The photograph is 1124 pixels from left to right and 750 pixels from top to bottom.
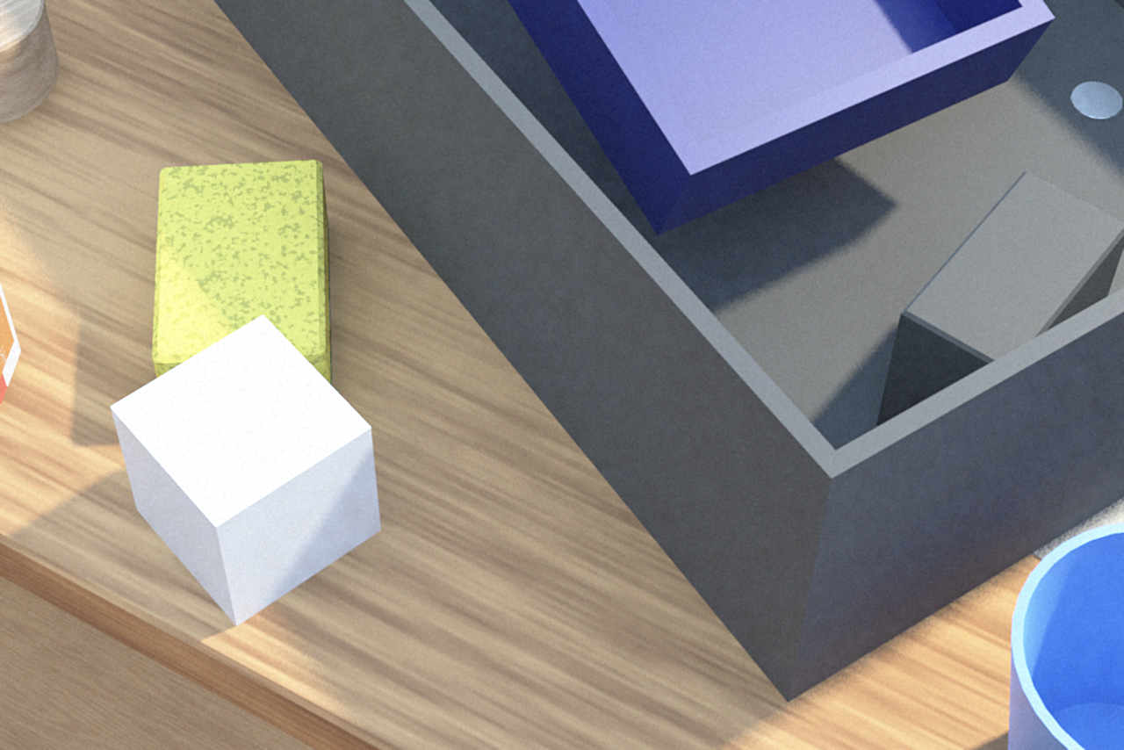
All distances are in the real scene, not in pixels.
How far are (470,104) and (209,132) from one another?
0.17 meters

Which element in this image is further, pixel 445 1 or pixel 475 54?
pixel 445 1

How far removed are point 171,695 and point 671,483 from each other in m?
0.75

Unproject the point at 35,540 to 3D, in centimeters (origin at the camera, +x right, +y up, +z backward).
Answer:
(-16.8, -5.3, -69.1)

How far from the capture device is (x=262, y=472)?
2.100ft

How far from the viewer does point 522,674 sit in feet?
2.18

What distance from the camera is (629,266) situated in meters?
0.61

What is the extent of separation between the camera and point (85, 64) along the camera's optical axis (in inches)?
32.36

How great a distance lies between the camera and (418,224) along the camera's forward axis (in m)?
0.75

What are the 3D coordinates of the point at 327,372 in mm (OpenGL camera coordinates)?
(-77, 1, -710)

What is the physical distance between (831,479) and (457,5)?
0.34 m

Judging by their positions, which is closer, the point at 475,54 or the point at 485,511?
the point at 475,54

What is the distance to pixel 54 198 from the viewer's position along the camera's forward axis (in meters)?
0.78

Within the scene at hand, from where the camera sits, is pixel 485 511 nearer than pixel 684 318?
No

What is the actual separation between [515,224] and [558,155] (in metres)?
0.05

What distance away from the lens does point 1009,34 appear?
0.70 metres

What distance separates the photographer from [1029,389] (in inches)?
23.55
